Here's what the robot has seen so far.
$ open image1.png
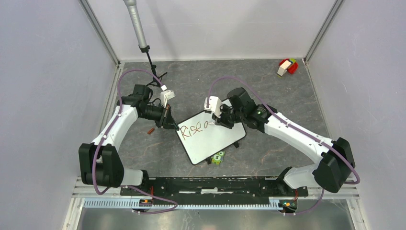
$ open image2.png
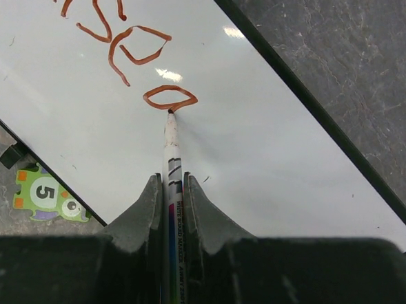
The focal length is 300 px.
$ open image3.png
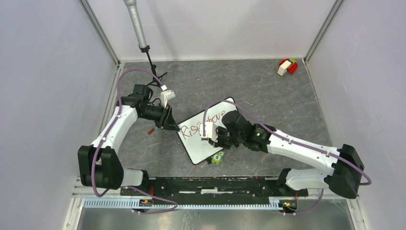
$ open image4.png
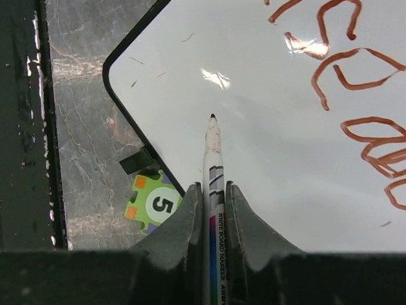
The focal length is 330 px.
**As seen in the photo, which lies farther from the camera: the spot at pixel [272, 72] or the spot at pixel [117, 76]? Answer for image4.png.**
the spot at pixel [117, 76]

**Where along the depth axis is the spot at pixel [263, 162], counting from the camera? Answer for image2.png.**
18.1 cm

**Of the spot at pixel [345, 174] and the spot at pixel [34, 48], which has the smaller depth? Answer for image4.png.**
the spot at pixel [345, 174]

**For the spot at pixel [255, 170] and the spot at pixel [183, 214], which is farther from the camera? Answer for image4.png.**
the spot at pixel [255, 170]

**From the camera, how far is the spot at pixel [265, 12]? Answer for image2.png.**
32.0 cm

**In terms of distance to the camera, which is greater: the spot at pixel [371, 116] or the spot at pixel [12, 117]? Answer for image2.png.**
the spot at pixel [371, 116]

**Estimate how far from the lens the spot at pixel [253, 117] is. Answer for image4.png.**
20.6 cm

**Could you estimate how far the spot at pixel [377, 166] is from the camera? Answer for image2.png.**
35.8 cm

